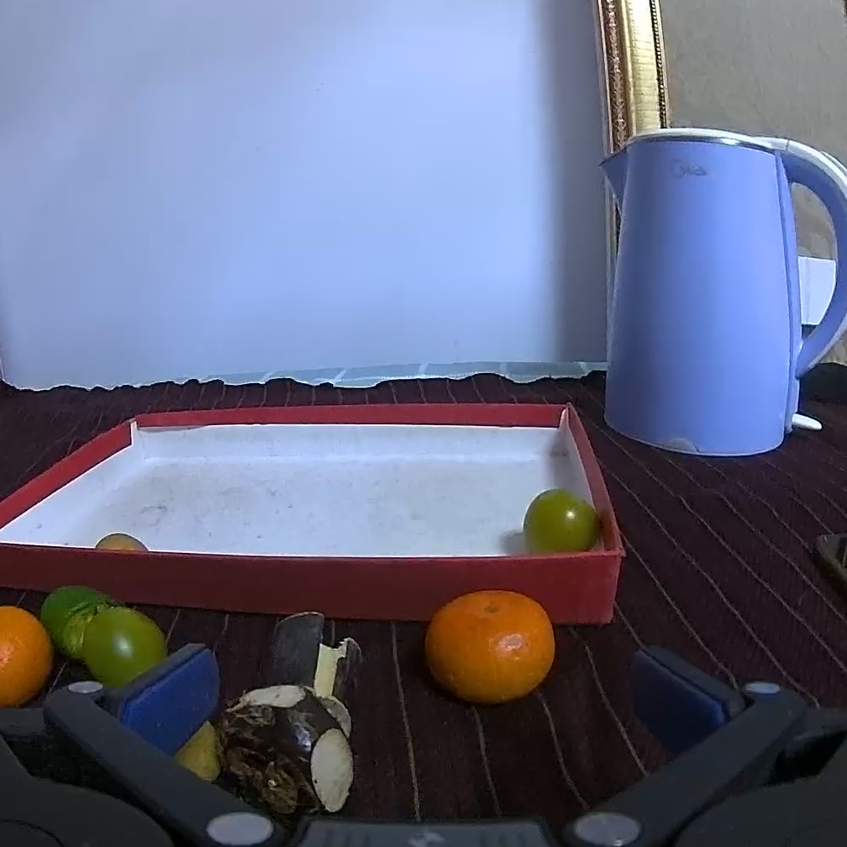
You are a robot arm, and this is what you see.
Q: If someone blew on the blue electric kettle at (708, 356) from the side facing away from the middle of the photo, which way would it drift in the image, right or left?
A: left
Q: If the blue electric kettle at (708, 356) and the orange at (489, 644) are sorted by x with reverse=True, which ends up last, the blue electric kettle at (708, 356) or the orange at (489, 644)?
A: the orange
Q: With y measured upward from the image's bottom edge, which of the blue electric kettle at (708, 356) or the orange at (489, 644) comes first when sorting by y ascending?
A: the orange
